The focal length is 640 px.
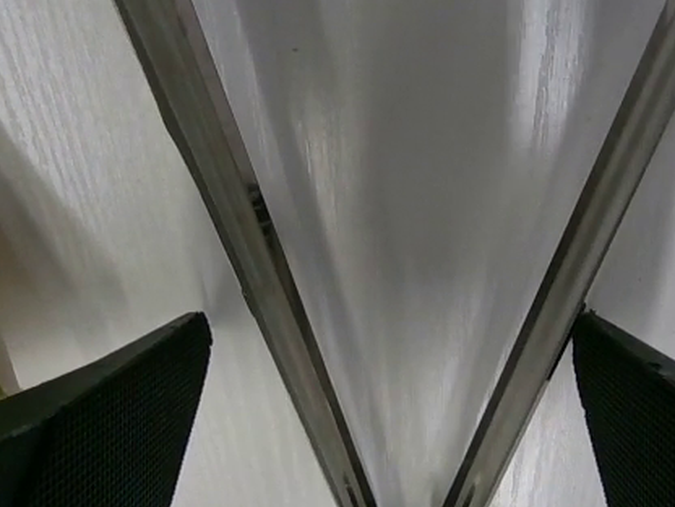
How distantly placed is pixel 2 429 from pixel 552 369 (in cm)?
11.6

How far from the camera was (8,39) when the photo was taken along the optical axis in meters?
0.125

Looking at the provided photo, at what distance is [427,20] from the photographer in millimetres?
113

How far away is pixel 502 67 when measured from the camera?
116 mm

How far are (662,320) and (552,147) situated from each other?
0.052 meters

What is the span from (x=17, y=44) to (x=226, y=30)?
41mm

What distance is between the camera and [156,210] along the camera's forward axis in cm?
14.1

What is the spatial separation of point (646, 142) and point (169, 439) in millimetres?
109

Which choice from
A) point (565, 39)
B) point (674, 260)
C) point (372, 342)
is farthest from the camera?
point (372, 342)

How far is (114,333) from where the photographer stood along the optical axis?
0.162 meters

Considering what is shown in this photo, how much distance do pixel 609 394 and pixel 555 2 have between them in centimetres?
7.5

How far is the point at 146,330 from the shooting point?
0.160 metres

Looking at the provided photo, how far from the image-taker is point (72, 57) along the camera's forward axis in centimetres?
12.6

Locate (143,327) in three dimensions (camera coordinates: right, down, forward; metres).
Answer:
(-0.046, 0.018, 0.159)

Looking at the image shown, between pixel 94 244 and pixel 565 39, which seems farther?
pixel 94 244

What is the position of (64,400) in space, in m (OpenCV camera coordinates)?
(-0.039, 0.021, 0.095)

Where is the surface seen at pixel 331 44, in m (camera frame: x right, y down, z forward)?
(-0.001, -0.039, 0.118)

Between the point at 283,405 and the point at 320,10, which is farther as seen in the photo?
the point at 283,405

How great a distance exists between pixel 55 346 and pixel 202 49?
0.088 meters

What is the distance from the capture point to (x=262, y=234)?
14.1 centimetres

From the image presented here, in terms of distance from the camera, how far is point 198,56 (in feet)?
0.400

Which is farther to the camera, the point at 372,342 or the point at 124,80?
the point at 372,342

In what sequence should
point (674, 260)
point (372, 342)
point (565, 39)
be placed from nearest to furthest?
1. point (565, 39)
2. point (674, 260)
3. point (372, 342)
